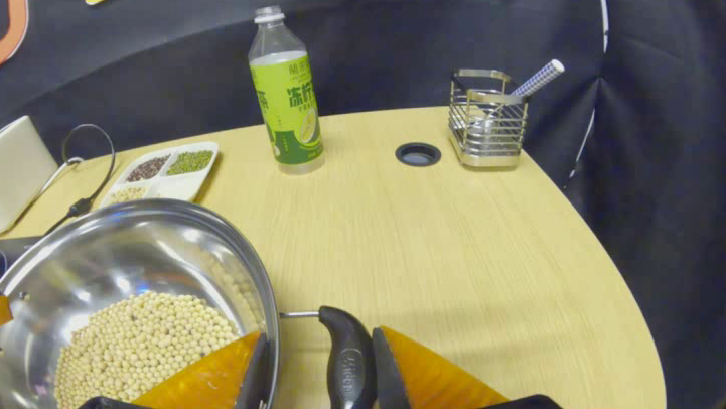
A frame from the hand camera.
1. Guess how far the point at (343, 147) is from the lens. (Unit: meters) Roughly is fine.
Around 0.42 m.
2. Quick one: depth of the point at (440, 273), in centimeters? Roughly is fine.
Around 24 cm.
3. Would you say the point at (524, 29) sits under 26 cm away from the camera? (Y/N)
N.
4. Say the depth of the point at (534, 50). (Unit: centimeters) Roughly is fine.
Around 55 cm.
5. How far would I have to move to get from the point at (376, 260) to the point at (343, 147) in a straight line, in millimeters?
Around 212 mm.
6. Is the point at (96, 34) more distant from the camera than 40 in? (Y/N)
N.
